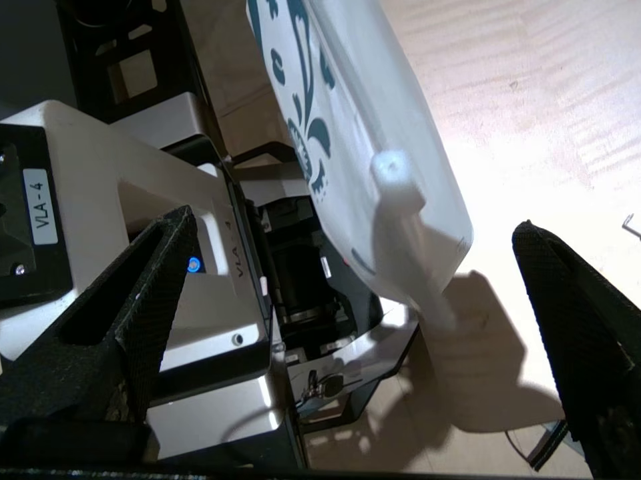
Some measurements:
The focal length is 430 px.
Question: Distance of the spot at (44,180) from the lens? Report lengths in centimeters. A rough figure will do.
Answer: Approximately 22 cm.

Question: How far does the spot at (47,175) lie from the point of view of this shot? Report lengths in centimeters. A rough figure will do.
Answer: Looks like 22 cm.

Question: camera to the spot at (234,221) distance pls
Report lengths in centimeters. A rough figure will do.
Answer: It's about 46 cm away.

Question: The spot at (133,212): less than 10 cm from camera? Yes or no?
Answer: no

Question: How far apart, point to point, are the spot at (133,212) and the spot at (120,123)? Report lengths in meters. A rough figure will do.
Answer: I'd say 0.21 m.

